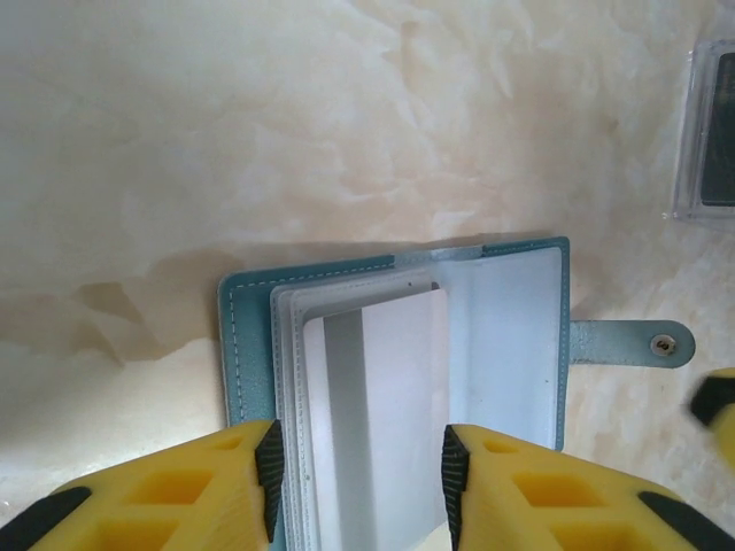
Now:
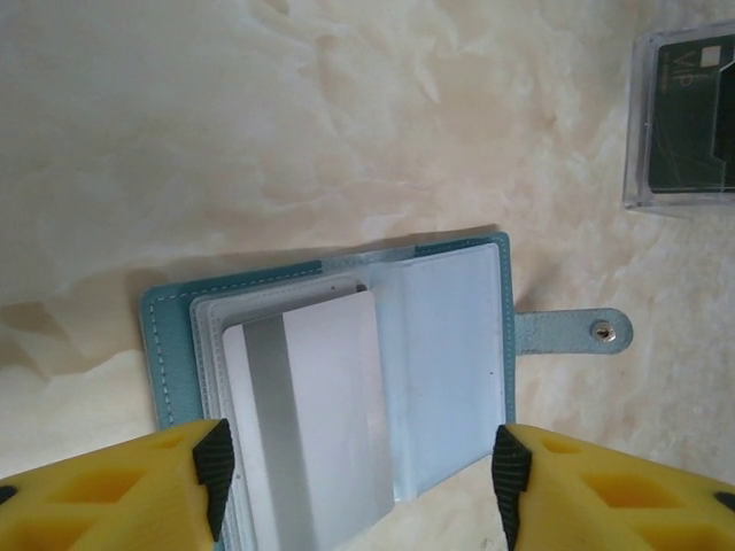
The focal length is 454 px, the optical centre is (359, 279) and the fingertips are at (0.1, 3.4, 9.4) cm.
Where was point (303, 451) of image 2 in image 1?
[371, 455]
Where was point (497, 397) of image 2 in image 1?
[550, 407]
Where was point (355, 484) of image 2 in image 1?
[416, 491]
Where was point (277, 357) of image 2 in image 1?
[353, 354]
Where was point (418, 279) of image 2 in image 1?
[485, 280]
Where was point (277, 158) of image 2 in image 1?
[356, 146]
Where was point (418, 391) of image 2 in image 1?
[479, 397]
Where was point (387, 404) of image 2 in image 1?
[449, 409]
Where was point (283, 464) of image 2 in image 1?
[349, 466]
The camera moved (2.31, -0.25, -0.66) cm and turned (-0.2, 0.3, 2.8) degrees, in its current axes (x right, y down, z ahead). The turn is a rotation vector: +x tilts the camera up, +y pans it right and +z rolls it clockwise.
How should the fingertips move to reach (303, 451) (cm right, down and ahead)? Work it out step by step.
Match in image 1: (371, 455)
Lens distortion: small
Corrected for the turn = (371, 455) rotated by (0.2, -0.3, -2.8) degrees = (377, 452)
Shift in x = 377 − 303 = 74 px
Pixels from centre = 377 − 359 = 18 px
Depth = (focal length × move right − pixels from centre × move ahead) ÷ shift = (454 × 2.31 − 18 × (-0.66)) ÷ 74 = (1048.74 − (-11.88)) ÷ 74 = 1060.62 ÷ 74 = 14.3 cm
Right of the camera = (x − centre x) × depth ÷ focal length = (303 − 359) × 14.3 ÷ 454 = -1.8 cm
Down from the camera = (y − centre y) × depth ÷ focal length = (451 − 279) × 14.3 ÷ 454 = 5.4 cm
From the fingertips = (right, down, depth) − fingertips = (-1.8, 5.4, 14.3) − (0.1, 3.4, 9.4) = (-1.9, 2.0, 4.9) cm
Between the fingers? no
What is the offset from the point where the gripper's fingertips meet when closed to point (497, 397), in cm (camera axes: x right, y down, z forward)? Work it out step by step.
Match in image 1: (550, 407)
Lens distortion: small
Corrected for the turn = (550, 407) rotated by (0.2, -0.3, -2.8) degrees = (553, 396)
Shift in x = 553 − 497 = 56 px
Pixels from centre = 553 − 359 = 194 px
Depth = (focal length × move right − pixels from centre × move ahead) ÷ shift = (454 × 2.31 − 194 × (-0.66)) ÷ 56 = (1048.74 − (-128.04)) ÷ 56 = 1176.78 ÷ 56 = 21.0 cm
Right of the camera = (x − centre x) × depth ÷ focal length = (497 − 359) × 21.0 ÷ 454 = 6.4 cm
Down from the camera = (y − centre y) × depth ÷ focal length = (397 − 279) × 21.0 ÷ 454 = 5.5 cm
From the fingertips = (right, down, depth) − fingertips = (6.4, 5.5, 21.0) − (0.1, 3.4, 9.4) = (6.3, 2.1, 11.6) cm
Between the fingers? no
